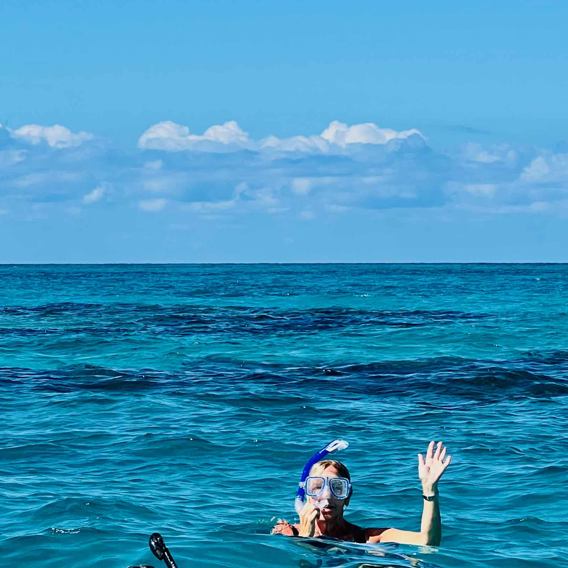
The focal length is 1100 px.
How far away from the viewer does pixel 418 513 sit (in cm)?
1178

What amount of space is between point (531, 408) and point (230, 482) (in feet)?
24.0

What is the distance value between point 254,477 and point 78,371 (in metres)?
10.9

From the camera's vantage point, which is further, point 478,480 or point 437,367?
point 437,367

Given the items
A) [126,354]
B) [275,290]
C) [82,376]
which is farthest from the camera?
[275,290]

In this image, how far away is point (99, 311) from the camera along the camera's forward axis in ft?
144

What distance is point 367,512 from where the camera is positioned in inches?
466

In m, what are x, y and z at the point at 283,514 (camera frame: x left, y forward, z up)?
(0.00, 11.66, -2.48)

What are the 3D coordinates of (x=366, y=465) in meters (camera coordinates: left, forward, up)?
(-1.08, 14.19, -2.37)

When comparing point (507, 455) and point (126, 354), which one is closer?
point (507, 455)

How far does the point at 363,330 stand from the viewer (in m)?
34.3

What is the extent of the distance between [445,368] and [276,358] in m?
4.36

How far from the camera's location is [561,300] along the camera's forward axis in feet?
176

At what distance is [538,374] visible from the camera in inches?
882

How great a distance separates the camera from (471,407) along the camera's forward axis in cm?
1882

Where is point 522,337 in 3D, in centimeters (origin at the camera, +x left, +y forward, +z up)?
(-690, 3157, -155)

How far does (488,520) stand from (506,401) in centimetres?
824

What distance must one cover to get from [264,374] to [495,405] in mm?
5761

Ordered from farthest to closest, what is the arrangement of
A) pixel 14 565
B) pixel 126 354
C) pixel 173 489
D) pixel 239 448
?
pixel 126 354, pixel 239 448, pixel 173 489, pixel 14 565

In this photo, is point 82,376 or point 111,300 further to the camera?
point 111,300

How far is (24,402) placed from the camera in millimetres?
19310

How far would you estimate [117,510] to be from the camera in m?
11.5

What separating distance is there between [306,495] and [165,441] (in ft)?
19.1
